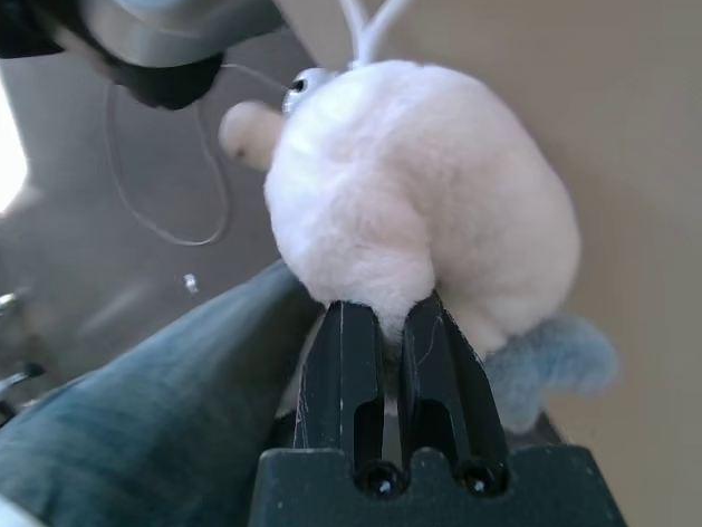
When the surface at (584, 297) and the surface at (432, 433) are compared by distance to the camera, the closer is the surface at (432, 433).
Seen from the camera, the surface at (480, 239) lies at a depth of 105 millimetres.
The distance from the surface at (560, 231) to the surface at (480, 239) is 18 millimetres.
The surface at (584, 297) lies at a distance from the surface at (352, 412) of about 83 millimetres.
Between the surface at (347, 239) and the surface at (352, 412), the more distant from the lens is the surface at (347, 239).
